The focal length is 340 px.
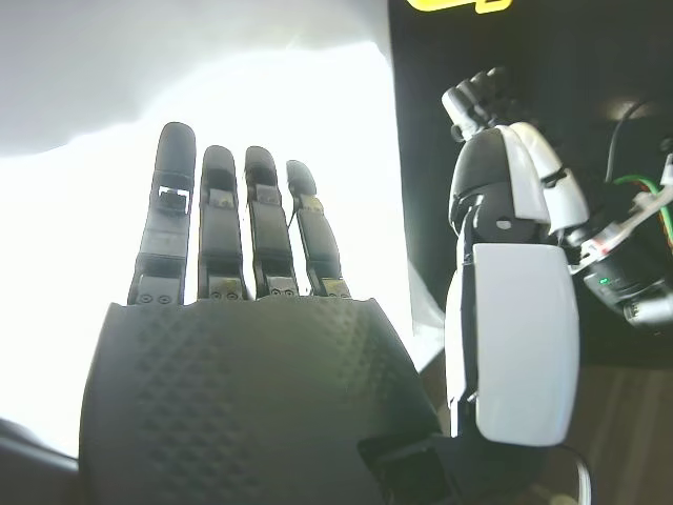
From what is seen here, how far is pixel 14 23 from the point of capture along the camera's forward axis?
0.22 meters

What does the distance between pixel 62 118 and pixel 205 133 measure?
0.364ft

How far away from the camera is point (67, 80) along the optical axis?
0.816ft

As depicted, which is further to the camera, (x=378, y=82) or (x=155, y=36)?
(x=378, y=82)

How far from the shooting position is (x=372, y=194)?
438mm

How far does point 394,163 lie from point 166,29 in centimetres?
28.7

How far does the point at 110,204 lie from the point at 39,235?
59 mm

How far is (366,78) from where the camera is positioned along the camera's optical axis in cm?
39.5

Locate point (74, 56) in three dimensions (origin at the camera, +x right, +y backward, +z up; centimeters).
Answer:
(-20.7, -24.7, 16.0)

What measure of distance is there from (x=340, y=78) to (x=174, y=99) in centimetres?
18.3

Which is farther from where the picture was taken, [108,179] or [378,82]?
[378,82]

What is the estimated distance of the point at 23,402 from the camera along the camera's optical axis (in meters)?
0.29

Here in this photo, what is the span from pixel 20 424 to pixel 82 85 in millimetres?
311

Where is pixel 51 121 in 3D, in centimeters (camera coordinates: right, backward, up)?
(-22.7, -25.0, 11.1)

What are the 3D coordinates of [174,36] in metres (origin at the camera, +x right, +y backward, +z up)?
(-0.144, -0.280, 0.196)

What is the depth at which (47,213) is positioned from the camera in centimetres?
26.4

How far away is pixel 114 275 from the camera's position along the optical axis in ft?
1.00

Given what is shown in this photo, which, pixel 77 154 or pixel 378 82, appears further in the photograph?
pixel 378 82

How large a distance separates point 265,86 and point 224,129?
0.205 ft

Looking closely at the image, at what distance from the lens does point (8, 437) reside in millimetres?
297

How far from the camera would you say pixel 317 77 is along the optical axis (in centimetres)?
36.3
